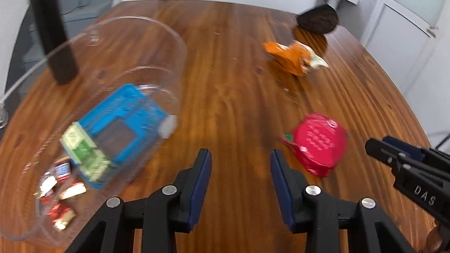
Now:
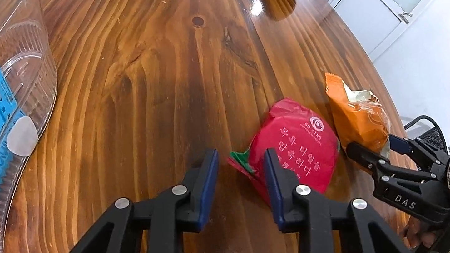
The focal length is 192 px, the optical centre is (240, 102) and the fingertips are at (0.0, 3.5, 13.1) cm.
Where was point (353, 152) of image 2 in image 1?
[372, 148]
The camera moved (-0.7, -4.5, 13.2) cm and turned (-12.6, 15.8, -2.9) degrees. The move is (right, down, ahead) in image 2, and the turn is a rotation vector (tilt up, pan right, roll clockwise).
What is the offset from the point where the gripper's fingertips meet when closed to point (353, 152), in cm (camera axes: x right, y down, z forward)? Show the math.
Same point in image 1: (372, 148)
Lens distortion: too large to triangulate
Depth by eye ≈ 17.1 cm
Right of the camera ≈ 11.9 cm
Down from the camera ≈ 5.2 cm
Offset = (right, down, depth) - fingertips = (11.9, 5.2, 17.1) - (0.0, 3.5, 13.1) = (11.9, 1.7, 4.0) cm
Between the fingers? no
